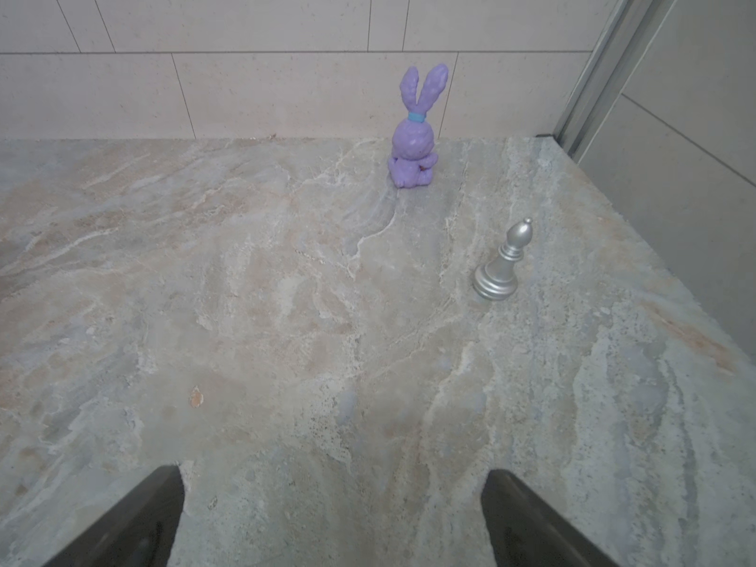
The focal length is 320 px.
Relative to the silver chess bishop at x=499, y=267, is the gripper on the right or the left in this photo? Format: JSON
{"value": "left"}
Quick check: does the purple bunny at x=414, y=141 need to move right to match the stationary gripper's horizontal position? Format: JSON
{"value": false}
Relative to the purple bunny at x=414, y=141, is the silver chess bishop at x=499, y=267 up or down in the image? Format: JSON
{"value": "down"}
